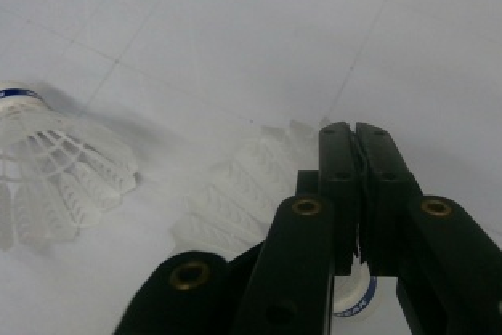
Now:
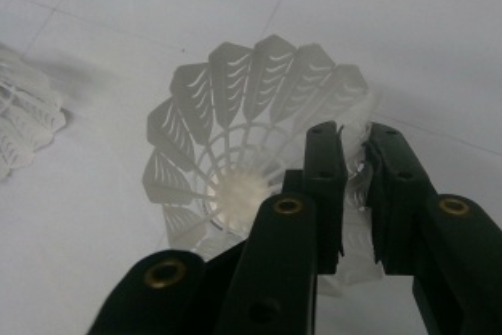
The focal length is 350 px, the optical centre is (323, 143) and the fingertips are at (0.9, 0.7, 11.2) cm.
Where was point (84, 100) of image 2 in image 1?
[152, 161]
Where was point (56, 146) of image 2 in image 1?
[125, 208]
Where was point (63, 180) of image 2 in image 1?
[133, 243]
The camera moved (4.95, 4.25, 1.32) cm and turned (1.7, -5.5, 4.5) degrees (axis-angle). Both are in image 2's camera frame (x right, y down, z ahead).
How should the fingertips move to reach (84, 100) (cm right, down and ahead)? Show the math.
In image 1: (152, 161)
Lens distortion: small
Without the rotation = (152, 161) rotated by (-1.7, 5.5, -4.5) degrees = (194, 182)
Disparity in x = 194 - 84 = 110 px
Pixels from centre = 194 - 323 = -129 px
Depth = (focal length · move right - pixels from centre · move ahead) / disparity = (350 · 4.95 - (-129) · 1.32) / 110 = (1732.5 - (-170.28)) / 110 = 1902.78 / 110 = 17.3 cm
Right of the camera ≈ -12.0 cm
Down from the camera ≈ -2.2 cm
Offset = (right, down, depth) - fingertips = (-12.0, -2.2, 17.3) - (0.9, 0.7, 11.2) = (-12.9, -2.9, 6.1) cm
Would closing now pinch that exact spot? no
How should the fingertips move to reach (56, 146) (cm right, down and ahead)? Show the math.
In image 1: (125, 208)
Lens distortion: small
Without the rotation = (125, 208) rotated by (-1.7, 5.5, -4.5) degrees = (172, 229)
Disparity in x = 172 - 56 = 116 px
Pixels from centre = 172 - 323 = -151 px
Depth = (focal length · move right - pixels from centre · move ahead) / disparity = (350 · 4.95 - (-151) · 1.32) / 116 = (1732.5 - (-199.32)) / 116 = 1931.82 / 116 = 16.7 cm
Right of the camera = (x - centre x) · depth / focal length = (56 - 323) · 16.7 / 350 = -12.7 cm
Down from the camera = (y - centre y) · depth / focal length = (146 - 143) · 16.7 / 350 = 0.1 cm
Offset = (right, down, depth) - fingertips = (-12.7, 0.1, 16.7) - (0.9, 0.7, 11.2) = (-13.6, -0.6, 5.5) cm
Would closing now pinch that exact spot? no
